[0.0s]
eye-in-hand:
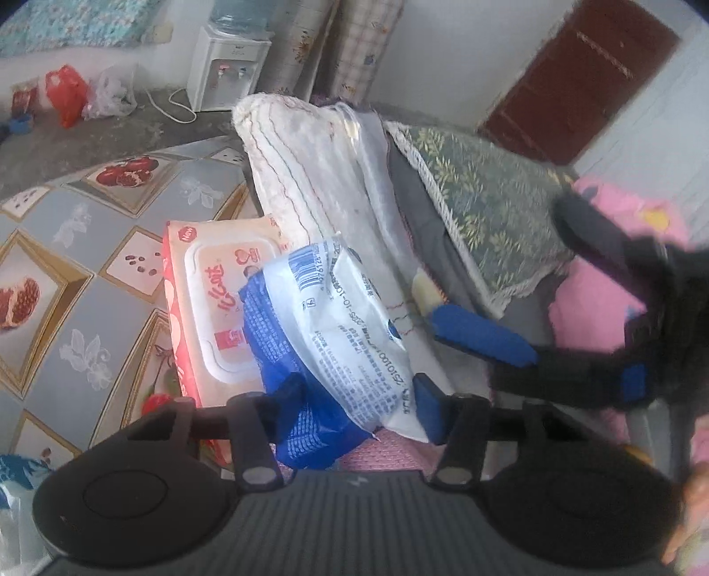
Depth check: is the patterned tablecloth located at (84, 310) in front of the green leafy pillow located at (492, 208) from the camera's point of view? Yes
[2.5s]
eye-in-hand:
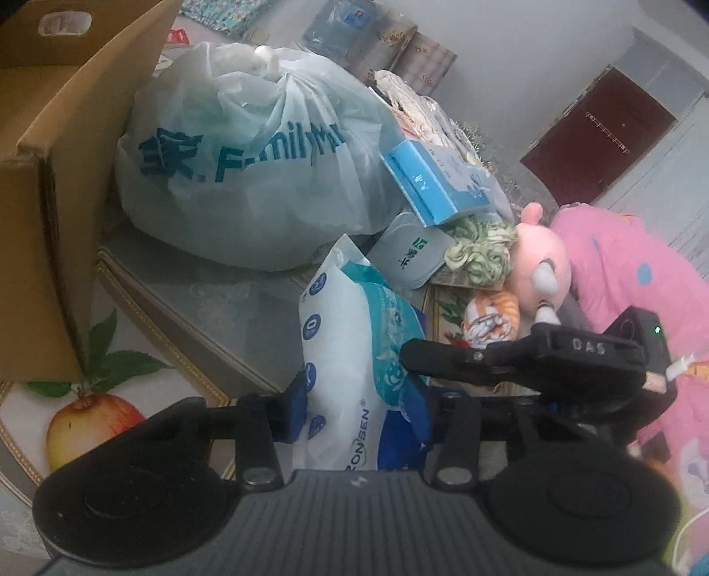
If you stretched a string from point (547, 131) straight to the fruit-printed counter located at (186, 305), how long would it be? 3.155 metres
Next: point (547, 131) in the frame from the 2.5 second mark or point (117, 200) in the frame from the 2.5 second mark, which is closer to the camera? Point (117, 200) in the frame from the 2.5 second mark
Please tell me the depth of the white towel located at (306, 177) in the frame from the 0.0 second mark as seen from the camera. 0.260 metres
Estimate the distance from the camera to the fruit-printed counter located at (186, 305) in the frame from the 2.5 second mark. 0.161 metres
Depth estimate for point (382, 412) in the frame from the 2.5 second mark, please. 0.129 metres
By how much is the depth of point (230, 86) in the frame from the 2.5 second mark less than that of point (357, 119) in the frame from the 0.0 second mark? 0.207 metres
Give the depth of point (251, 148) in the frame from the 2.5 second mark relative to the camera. 0.153 metres
